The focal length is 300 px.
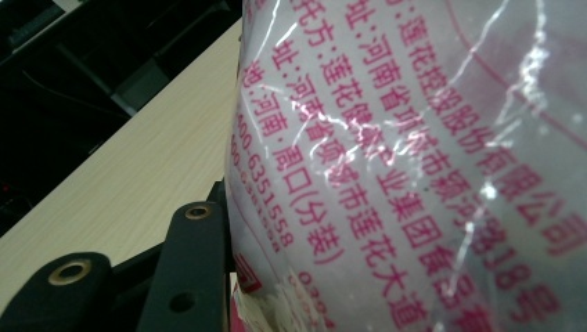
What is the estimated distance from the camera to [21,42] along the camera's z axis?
109.5 centimetres

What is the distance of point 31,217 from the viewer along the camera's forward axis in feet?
1.326

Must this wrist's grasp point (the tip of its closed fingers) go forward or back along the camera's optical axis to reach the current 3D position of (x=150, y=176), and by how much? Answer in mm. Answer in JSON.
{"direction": "forward", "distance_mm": 217}

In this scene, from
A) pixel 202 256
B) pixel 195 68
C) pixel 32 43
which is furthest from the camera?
pixel 32 43

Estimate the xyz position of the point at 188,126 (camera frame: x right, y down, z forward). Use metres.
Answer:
(-0.125, -0.047, 0.359)

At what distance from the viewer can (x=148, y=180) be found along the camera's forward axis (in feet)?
1.064

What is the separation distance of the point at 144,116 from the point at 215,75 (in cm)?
12.6

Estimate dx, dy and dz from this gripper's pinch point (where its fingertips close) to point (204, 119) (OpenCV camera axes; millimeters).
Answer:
(-115, -57, 241)

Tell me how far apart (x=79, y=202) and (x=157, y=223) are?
0.170 meters

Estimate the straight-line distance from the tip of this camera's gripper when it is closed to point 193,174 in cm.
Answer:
21.1

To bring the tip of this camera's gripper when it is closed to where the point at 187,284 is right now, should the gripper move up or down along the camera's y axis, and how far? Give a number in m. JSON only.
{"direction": "down", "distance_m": 0.020}

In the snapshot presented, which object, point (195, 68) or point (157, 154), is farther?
point (195, 68)

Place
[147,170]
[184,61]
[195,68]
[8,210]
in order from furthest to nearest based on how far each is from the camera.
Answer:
1. [8,210]
2. [184,61]
3. [195,68]
4. [147,170]

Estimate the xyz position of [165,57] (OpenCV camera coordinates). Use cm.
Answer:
(-52.1, -44.3, 121.7)

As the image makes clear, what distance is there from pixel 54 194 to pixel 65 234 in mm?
120

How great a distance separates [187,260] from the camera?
6.2cm

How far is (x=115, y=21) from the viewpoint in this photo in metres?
1.402

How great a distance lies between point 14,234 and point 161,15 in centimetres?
85.5

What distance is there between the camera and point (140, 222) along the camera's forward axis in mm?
284

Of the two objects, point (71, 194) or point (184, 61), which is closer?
point (71, 194)

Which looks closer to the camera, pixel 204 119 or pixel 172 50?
pixel 204 119

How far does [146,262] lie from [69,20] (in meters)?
1.142

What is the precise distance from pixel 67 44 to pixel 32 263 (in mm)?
1305

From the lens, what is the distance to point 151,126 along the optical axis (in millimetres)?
409

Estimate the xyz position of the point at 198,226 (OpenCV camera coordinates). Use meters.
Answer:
(-0.024, 0.015, 0.077)

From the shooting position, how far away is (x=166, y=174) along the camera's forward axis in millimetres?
315

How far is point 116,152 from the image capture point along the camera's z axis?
0.407m
